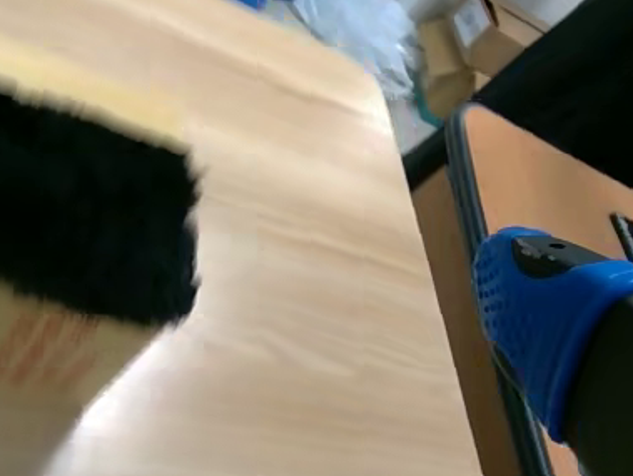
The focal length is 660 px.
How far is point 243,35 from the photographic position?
513mm

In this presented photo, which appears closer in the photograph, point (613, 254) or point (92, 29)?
point (92, 29)

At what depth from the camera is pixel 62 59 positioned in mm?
388

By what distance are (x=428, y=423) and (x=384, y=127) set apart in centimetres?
25.9

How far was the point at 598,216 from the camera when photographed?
0.70m

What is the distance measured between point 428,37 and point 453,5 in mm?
161

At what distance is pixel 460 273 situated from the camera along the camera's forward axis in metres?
0.55

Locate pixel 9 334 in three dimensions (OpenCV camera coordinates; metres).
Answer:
(-0.102, 0.032, 0.210)

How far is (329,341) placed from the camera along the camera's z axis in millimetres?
393

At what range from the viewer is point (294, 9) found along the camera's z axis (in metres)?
2.02

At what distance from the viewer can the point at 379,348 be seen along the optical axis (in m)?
0.41

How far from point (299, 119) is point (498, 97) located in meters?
0.61

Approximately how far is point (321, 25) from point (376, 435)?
1.81 metres

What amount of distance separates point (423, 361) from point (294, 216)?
12.6 cm

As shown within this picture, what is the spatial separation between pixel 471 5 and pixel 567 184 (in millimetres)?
1505

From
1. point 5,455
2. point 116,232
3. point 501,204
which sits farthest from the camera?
point 501,204

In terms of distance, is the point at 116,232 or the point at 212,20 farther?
the point at 212,20

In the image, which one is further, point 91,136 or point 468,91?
point 468,91

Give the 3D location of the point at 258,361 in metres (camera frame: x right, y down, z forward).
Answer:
(-0.032, 0.067, 0.355)

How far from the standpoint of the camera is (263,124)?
0.47m

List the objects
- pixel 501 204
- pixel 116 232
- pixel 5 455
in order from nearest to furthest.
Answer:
pixel 116 232 → pixel 5 455 → pixel 501 204

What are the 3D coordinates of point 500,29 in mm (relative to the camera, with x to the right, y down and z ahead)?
(540, -618, 1961)

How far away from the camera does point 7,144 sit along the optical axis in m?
0.20
